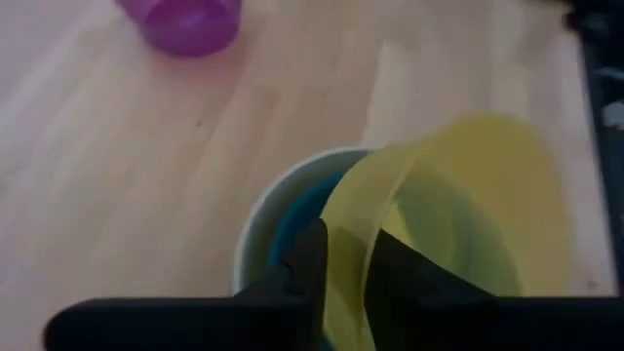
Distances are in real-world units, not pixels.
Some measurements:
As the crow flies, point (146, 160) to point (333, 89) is 0.19 m.
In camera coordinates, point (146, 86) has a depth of 0.30 m.
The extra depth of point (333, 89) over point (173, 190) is 0.07 m.
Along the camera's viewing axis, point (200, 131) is 0.29 m out.
